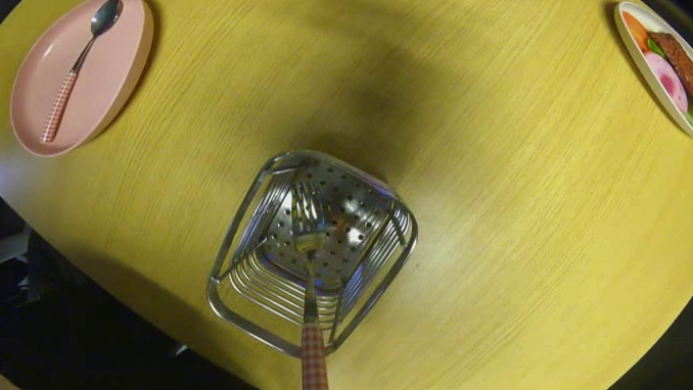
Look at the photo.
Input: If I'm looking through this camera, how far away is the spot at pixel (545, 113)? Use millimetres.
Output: 219 millimetres.
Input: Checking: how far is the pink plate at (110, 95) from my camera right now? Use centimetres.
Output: 23.5 centimetres.
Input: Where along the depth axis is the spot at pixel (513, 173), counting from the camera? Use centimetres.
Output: 22.7 centimetres.
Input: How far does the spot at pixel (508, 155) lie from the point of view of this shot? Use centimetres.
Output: 22.5 centimetres.
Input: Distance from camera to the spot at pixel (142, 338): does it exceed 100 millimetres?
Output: Yes.
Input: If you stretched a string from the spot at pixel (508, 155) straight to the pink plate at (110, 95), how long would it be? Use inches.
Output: 12.9 inches.
